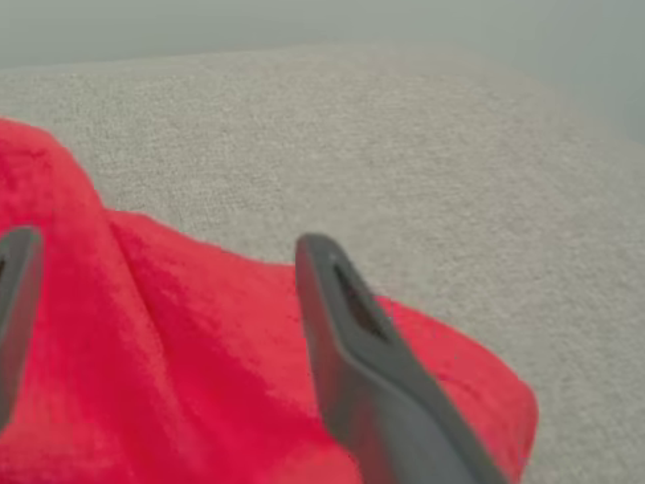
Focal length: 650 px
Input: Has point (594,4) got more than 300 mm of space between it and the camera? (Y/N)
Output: Y
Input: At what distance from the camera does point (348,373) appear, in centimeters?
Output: ~8.5 cm
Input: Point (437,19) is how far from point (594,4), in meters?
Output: ~0.168 m
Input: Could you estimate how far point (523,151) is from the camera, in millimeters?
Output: ~314 mm
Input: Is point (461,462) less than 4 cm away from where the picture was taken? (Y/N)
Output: N
